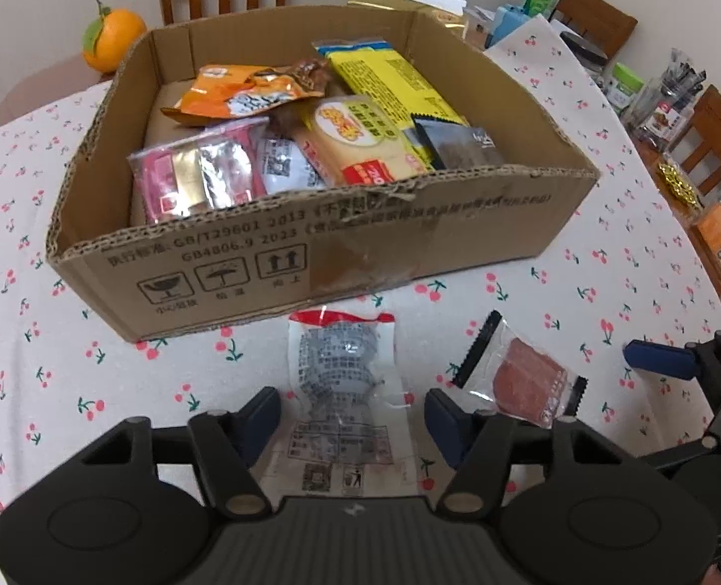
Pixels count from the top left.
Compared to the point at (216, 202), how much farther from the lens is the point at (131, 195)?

0.034 m.

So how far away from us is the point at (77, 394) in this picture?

0.145 m.

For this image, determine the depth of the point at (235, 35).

0.250 m.

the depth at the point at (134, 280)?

0.120 m.

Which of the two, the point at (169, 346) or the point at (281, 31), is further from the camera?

The point at (281, 31).

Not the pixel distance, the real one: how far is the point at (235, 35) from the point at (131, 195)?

0.177 m.

